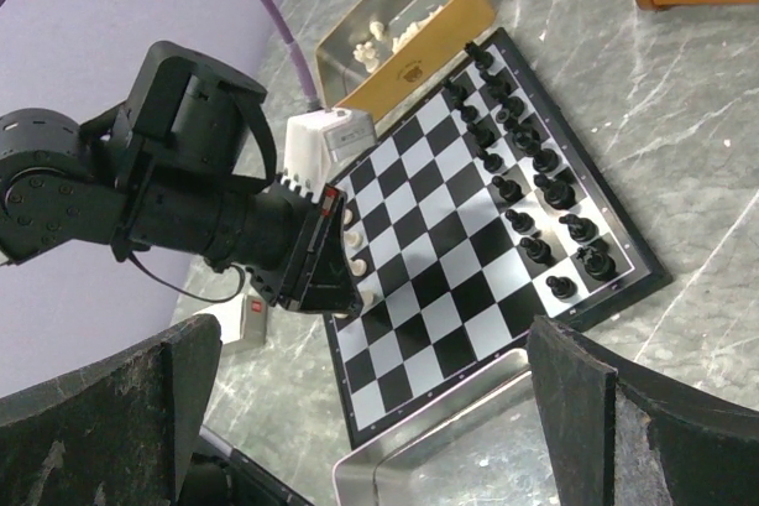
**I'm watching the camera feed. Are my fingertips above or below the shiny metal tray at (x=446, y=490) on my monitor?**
In the picture, the fingertips are above the shiny metal tray at (x=446, y=490).

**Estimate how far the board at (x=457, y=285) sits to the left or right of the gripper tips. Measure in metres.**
Relative to the jaws, the side-to-side position of the board at (x=457, y=285) is 0.057 metres to the right.

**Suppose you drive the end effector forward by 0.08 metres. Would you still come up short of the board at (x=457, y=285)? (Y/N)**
Y

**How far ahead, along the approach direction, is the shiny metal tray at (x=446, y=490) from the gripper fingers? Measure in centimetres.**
The remaining forward travel before the fingers are even with the shiny metal tray at (x=446, y=490) is 4.6 centimetres.

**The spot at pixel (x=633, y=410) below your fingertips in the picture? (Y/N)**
Y.

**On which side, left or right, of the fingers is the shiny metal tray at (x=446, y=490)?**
Measured against the claw, the shiny metal tray at (x=446, y=490) lies right.

